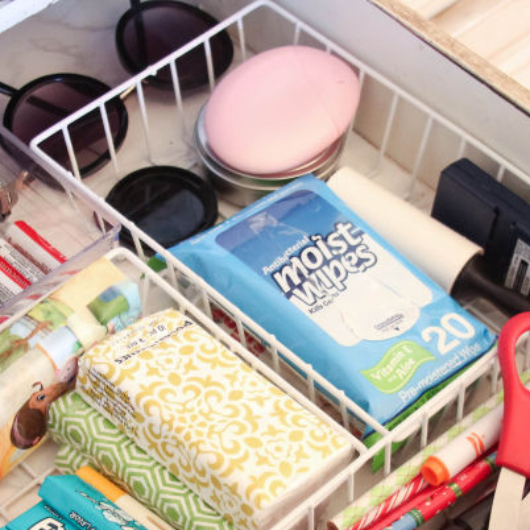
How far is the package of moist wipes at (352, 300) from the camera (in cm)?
71.7
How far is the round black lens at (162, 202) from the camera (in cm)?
80.7
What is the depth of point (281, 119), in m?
0.814
